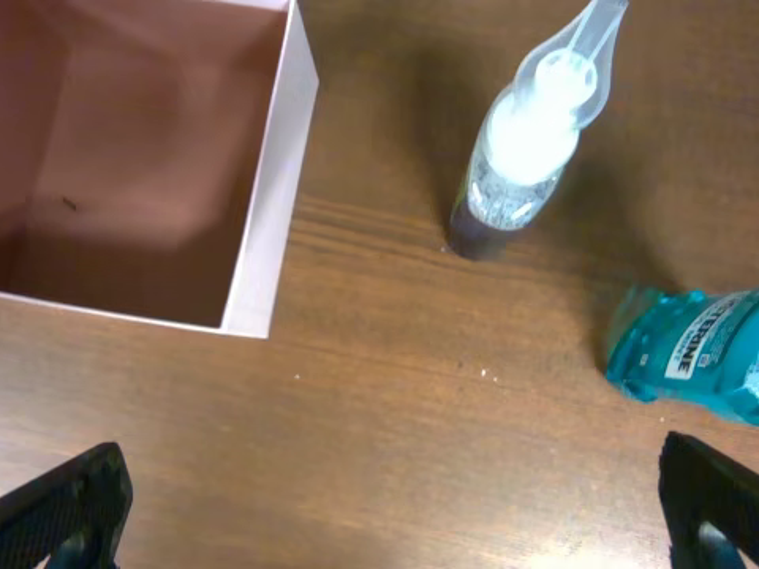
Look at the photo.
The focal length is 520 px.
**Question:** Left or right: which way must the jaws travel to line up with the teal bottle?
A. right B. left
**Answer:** A

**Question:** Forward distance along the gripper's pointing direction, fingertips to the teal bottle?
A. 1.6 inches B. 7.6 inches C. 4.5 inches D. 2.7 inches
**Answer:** C

